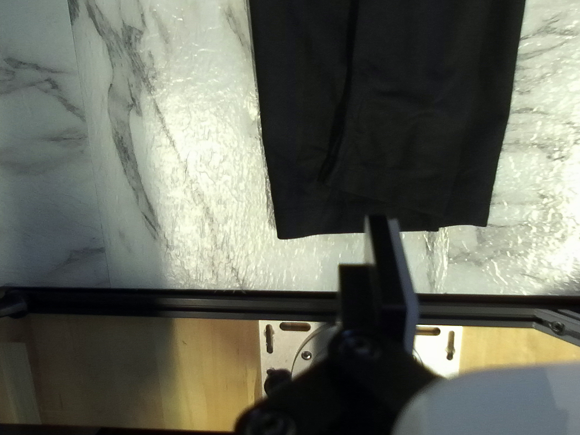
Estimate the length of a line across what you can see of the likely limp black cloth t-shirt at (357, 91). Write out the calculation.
Real span ≈ 19.7 cm
Endpoints: (258, 91), (511, 91)
Span in pixels = 511 − 258 = 253 px
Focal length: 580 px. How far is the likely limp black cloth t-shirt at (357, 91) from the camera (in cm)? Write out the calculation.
Distance = focal length × real span ÷ span in pixels = 580 × 19.7 ÷ 253 = 45.2 cm
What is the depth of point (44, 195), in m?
0.510
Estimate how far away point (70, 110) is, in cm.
48.2
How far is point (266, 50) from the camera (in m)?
0.446
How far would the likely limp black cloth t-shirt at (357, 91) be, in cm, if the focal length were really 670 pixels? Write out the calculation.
Distance = focal length × real span ÷ span in pixels = 670 × 19.7 ÷ 253 = 52.2 cm
